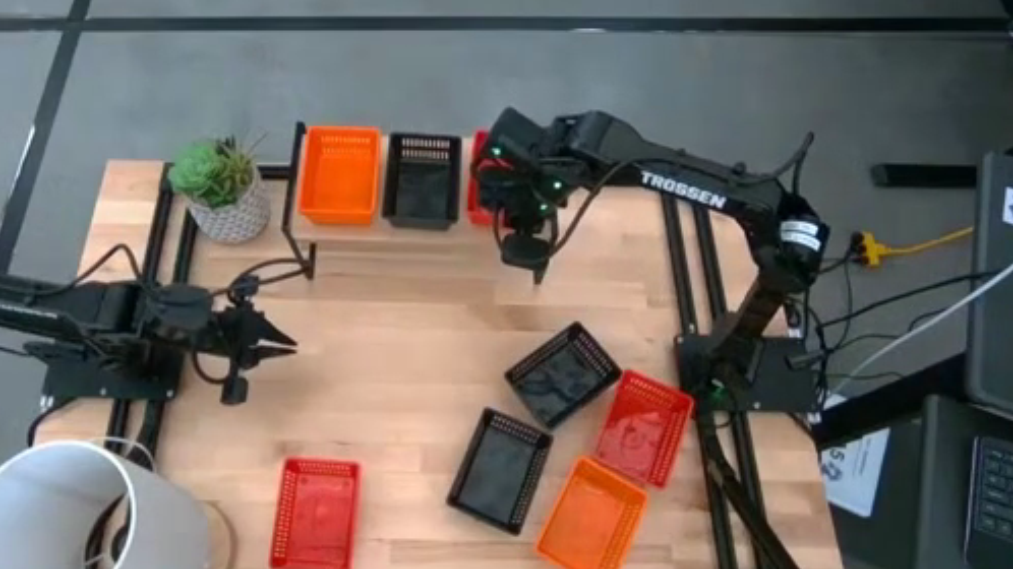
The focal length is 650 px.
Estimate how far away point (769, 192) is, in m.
0.67
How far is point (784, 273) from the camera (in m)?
0.70
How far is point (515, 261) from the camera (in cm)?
85.4
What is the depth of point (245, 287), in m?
0.91
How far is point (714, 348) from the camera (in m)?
0.91
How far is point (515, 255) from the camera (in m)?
0.85
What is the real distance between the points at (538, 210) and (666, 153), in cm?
18.9
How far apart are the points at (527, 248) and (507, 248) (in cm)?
2.7
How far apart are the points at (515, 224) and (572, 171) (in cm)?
16.8
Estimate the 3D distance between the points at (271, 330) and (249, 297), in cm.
8.9
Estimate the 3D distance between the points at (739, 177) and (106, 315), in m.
0.75
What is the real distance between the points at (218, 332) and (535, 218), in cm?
45.0
